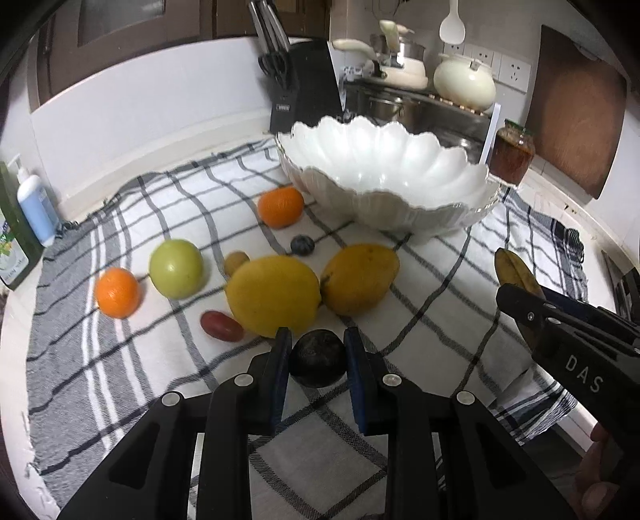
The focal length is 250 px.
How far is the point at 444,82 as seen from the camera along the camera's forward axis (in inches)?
15.05

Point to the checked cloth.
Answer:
(432, 304)

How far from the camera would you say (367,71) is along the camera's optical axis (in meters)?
0.464

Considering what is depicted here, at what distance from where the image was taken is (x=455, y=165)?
312mm

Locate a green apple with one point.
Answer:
[176,268]

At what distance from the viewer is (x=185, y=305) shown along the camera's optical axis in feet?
0.604

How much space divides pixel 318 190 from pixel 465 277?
0.167 meters

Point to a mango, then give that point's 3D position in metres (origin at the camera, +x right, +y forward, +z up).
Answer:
(360, 278), at (0.029, 0.165, -0.005)

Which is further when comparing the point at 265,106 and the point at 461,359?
the point at 265,106

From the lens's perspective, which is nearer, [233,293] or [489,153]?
[233,293]

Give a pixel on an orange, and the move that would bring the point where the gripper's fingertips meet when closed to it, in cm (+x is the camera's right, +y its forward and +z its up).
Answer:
(117, 292), offset (-16.4, 2.3, 1.8)

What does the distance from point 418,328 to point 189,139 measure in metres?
0.516

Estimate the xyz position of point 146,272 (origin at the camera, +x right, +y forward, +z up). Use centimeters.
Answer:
(-17.3, 20.7, 0.0)

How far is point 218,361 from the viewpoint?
154 millimetres

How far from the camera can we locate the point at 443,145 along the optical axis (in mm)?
509

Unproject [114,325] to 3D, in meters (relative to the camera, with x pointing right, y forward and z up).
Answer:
(-0.184, 0.163, -0.048)

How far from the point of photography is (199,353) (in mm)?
157

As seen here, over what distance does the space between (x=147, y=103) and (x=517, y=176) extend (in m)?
0.785

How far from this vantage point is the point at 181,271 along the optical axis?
0.165 metres

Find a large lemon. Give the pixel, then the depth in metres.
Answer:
[273,295], 0.140 metres

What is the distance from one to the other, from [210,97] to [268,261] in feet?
1.535

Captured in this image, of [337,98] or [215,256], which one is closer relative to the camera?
[215,256]

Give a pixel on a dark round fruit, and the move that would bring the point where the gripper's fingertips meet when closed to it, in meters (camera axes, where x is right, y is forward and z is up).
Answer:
(317, 357), offset (0.000, -0.024, -0.004)
